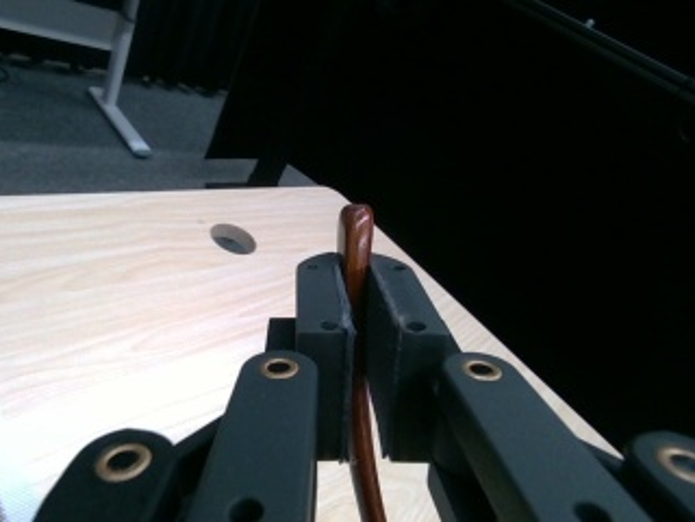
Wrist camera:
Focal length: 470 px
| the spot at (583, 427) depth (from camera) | 52.8 centimeters |
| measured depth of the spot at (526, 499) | 4.8 centimeters |
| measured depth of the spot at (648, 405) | 116.2 centimeters |
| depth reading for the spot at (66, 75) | 201.0 centimeters |
